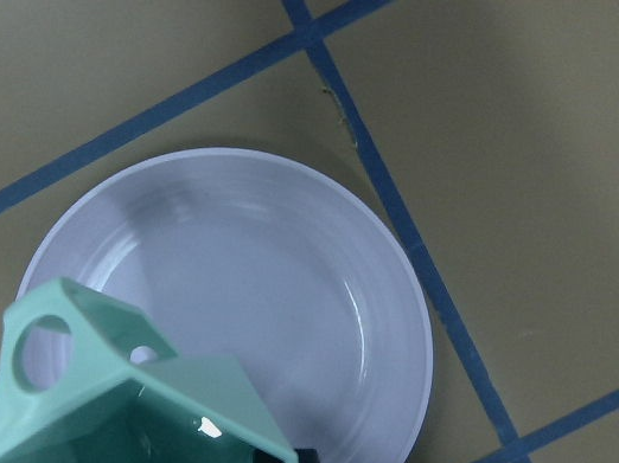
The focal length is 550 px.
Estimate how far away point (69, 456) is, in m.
0.17
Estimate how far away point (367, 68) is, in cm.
27.0
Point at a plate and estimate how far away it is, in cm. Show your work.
Pixel: (251, 257)
Edge pixels: (97, 186), (426, 402)
Apparent size = √((426 − 97)² + (402 − 186)²) = 394 px
True size ≈ 18.6 cm
Depth = focal length × true size / apparent size = 550 × 18.6 / 394 = 26.0 cm
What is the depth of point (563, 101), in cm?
27.2
